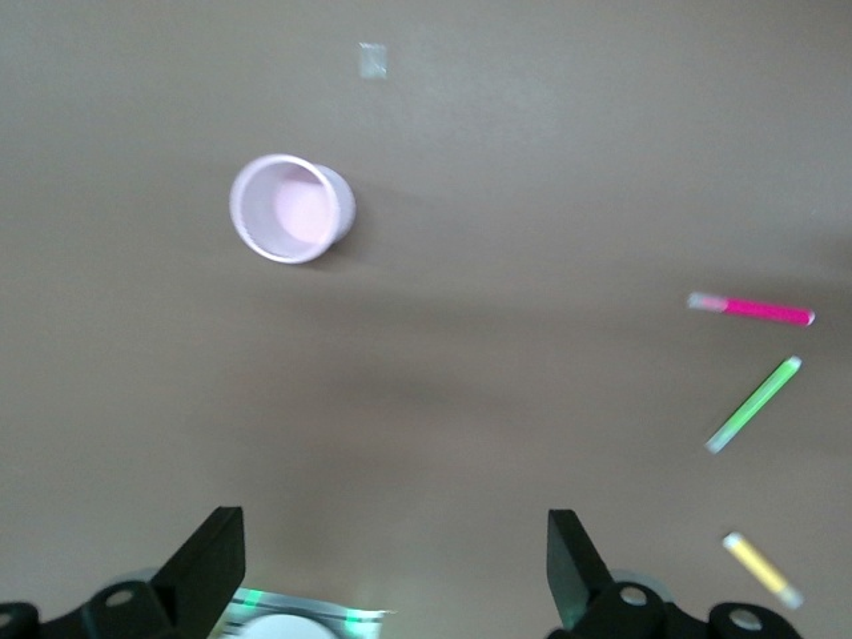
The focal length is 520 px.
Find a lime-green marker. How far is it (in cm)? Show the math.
Position in the image: (786, 372)
Edges: (708, 450), (797, 358)
Span in pixels = √((797 − 708)² + (450 − 358)²) = 128 px
True span ≈ 13.7 cm
Depth = focal length × true span ÷ span in pixels = 520 × 13.7 ÷ 128 = 55.7 cm
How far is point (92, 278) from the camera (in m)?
0.563
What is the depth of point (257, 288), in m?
0.559
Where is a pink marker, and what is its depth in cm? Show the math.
Position in the image: (699, 300)
Edges: (689, 299), (814, 318)
Span in pixels = √((814 − 689)² + (318 − 299)²) = 126 px
True span ≈ 13.6 cm
Depth = focal length × true span ÷ span in pixels = 520 × 13.6 ÷ 126 = 56.1 cm
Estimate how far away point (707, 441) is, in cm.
58.6
